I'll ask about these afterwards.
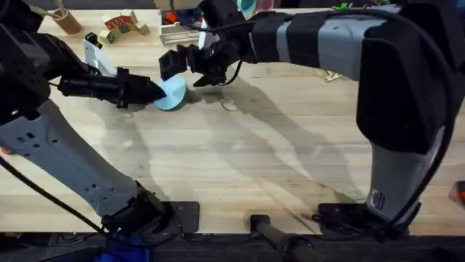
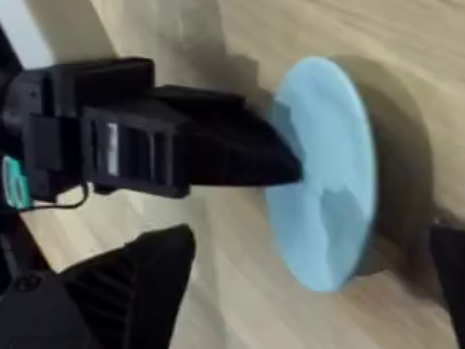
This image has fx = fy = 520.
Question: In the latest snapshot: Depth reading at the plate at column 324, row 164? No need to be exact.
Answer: The plate at column 324, row 164 sits about 25 centimeters away.

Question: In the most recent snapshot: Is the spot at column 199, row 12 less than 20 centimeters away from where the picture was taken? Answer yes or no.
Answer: No.

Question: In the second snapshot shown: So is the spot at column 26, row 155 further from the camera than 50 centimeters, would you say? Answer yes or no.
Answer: No.

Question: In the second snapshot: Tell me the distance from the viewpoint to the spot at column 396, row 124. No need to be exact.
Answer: About 23 centimeters from the camera.

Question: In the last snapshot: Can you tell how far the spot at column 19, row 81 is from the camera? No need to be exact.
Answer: Depth: 26 centimeters.

